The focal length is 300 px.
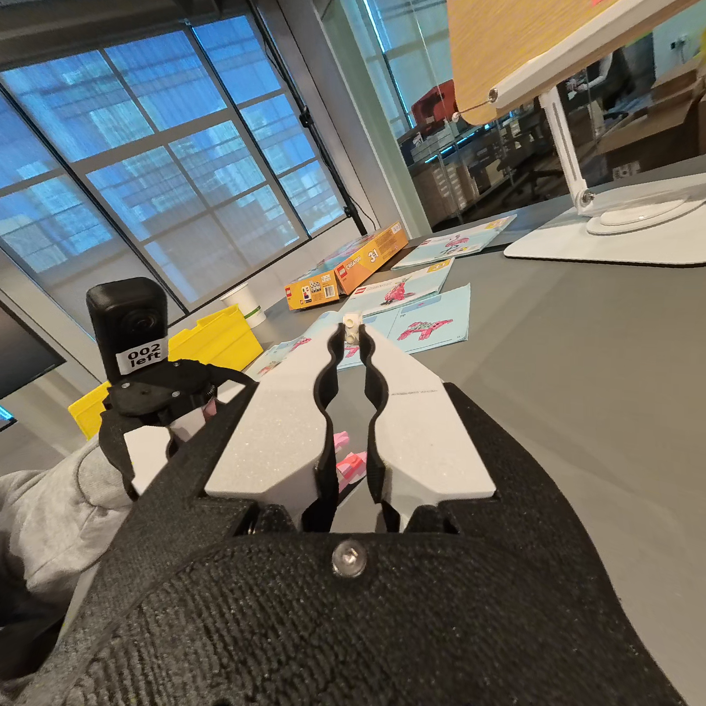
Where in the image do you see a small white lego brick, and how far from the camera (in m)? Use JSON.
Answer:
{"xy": [352, 324], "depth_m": 0.140}

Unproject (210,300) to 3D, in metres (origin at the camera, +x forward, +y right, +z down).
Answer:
(2.906, -1.394, -0.518)

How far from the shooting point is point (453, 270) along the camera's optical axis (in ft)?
1.421

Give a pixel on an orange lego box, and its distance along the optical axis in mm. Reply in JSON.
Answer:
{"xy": [343, 267], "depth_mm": 592}

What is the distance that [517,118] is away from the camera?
3895 millimetres

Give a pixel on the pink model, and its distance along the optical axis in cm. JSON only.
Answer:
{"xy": [349, 460], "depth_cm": 20.3}

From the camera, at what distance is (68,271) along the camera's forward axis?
7.837 ft

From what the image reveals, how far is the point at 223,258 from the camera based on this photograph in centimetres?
297.2

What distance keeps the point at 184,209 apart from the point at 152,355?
10.435 feet

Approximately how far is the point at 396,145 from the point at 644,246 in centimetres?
374.2

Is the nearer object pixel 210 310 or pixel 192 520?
pixel 192 520

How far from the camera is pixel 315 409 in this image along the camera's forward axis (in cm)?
8.5

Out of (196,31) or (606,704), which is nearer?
(606,704)

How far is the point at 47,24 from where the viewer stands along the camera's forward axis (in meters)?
2.107

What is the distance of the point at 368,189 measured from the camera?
3.527 m

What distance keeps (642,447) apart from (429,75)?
5520 mm

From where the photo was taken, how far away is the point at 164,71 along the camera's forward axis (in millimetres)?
2580

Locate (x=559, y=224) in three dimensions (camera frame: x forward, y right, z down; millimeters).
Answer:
(370, 258, -161)

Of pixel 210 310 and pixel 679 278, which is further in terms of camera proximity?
pixel 210 310

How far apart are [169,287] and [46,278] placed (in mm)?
821

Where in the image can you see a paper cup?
[244,305]
